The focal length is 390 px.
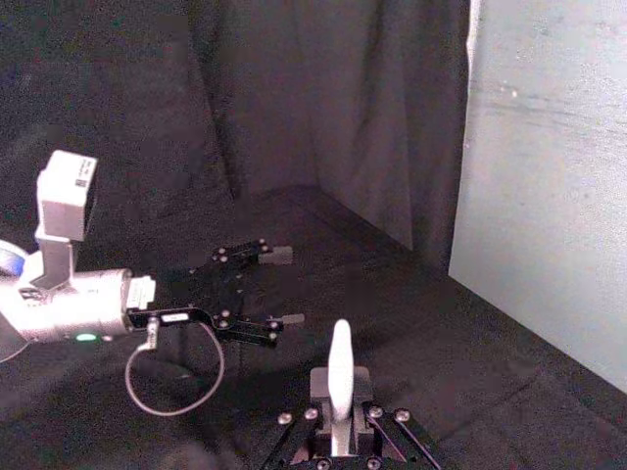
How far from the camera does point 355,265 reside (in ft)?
1.893

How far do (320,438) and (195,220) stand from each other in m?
0.679

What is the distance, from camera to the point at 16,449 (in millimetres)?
353

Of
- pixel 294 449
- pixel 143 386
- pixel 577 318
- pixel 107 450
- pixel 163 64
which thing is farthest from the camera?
pixel 577 318

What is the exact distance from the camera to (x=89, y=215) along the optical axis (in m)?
0.254

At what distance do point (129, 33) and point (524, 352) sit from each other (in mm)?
726

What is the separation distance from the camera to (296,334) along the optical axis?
46.5 centimetres

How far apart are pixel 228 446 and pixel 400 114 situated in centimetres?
68.3

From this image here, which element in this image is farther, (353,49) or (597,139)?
(353,49)

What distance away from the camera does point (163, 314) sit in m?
0.340

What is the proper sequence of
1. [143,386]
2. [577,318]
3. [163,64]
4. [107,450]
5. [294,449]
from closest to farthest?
[294,449]
[107,450]
[143,386]
[163,64]
[577,318]

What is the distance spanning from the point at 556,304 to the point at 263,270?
57.1 centimetres

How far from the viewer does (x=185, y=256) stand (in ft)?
2.115

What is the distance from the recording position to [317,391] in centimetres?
14.3

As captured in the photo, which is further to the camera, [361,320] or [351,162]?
[351,162]

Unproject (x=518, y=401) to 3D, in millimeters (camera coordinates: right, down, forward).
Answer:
(195, 158, 362)

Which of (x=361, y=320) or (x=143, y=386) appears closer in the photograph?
(x=143, y=386)

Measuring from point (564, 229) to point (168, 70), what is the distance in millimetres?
750

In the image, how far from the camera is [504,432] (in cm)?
34.0

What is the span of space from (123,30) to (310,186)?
44.2 centimetres

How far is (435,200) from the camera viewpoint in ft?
2.805

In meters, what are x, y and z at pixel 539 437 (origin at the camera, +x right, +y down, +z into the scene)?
(0.197, 0.176, 0.333)

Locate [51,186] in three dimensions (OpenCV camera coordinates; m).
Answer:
(-0.155, -0.029, 0.226)
